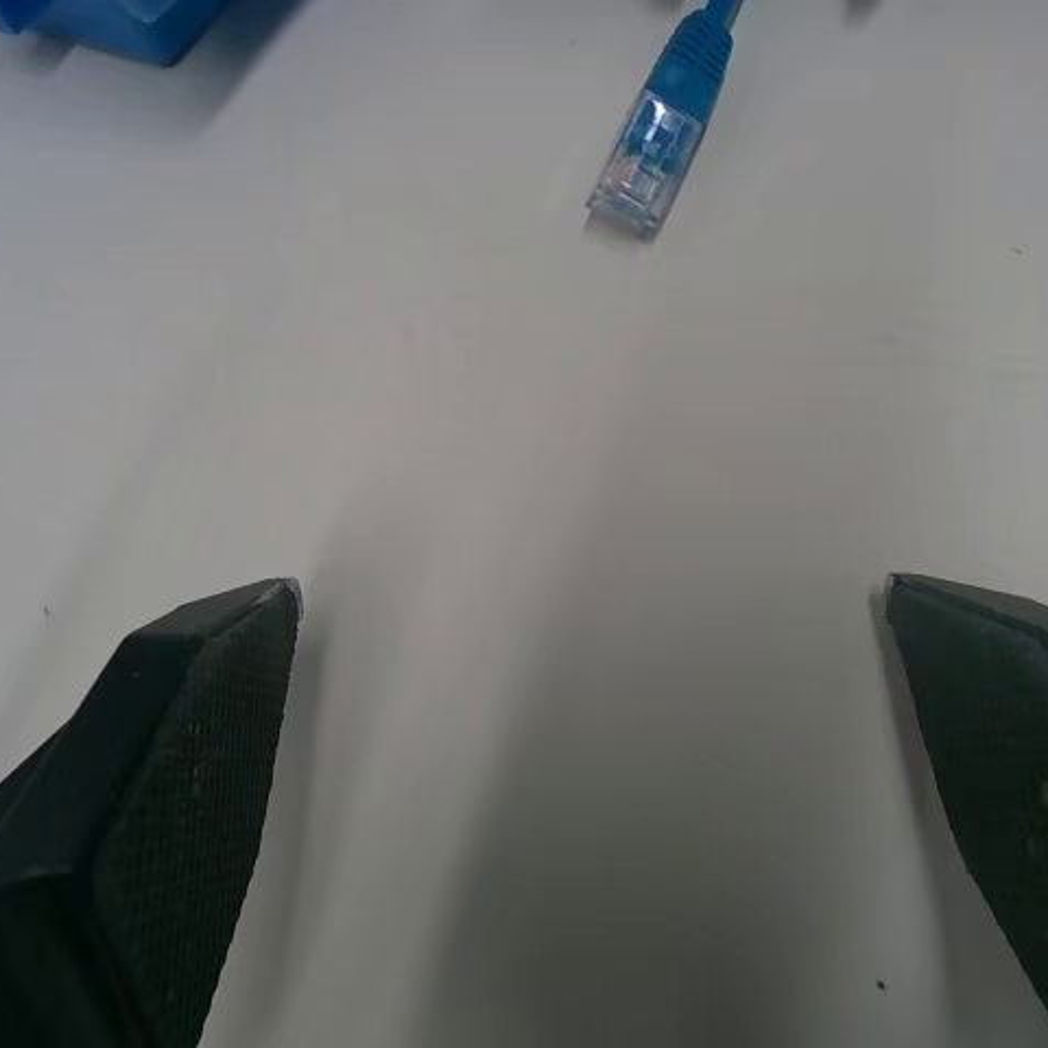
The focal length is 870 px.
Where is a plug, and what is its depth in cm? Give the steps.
Position in the image: (658, 149)
Edges: (638, 96), (706, 128)
Span in the image = √((706 - 638)² + (128 - 96)²) = 75 px
Real span ≈ 1.2 cm
Depth = focal length · real span / span in the image = 870 · 1.2 / 75 = 13.9 cm
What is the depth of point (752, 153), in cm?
13.7
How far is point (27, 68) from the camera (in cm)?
18.9
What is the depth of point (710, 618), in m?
0.10
